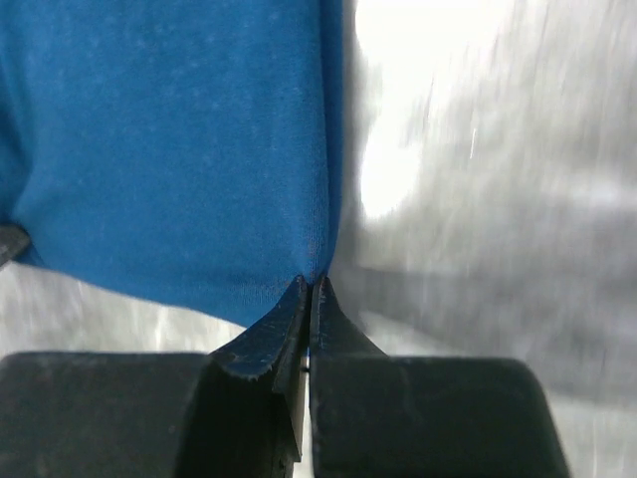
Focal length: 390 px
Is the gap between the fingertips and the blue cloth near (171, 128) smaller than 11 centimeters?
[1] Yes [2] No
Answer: 1
